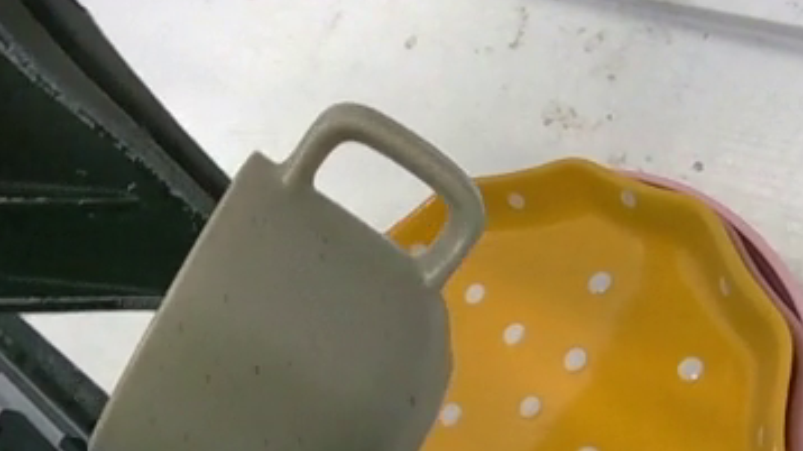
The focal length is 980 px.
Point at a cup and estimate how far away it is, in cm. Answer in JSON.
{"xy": [279, 389], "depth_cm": 17.2}
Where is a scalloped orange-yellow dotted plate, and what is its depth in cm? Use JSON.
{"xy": [617, 326], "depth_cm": 31.4}
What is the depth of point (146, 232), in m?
0.212
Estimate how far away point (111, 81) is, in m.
0.209
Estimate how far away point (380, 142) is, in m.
0.177
